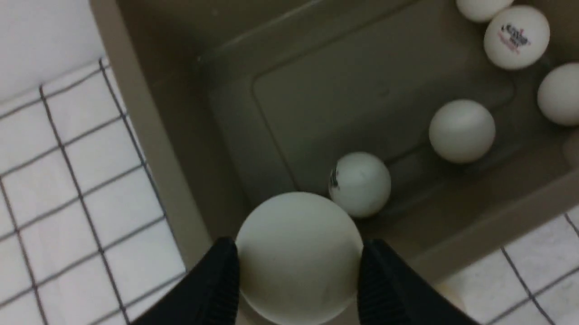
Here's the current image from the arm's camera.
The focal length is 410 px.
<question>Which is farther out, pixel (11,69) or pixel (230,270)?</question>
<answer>Pixel (11,69).</answer>
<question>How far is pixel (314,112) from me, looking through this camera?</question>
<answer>28 centimetres.</answer>
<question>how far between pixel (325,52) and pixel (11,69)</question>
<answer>21 centimetres.</answer>
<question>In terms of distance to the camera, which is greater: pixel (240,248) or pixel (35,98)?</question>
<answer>Pixel (35,98).</answer>
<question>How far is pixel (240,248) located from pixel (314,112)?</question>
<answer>18 centimetres.</answer>
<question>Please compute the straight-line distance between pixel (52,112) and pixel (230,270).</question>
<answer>26 centimetres.</answer>
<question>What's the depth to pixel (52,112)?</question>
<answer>30 centimetres.</answer>
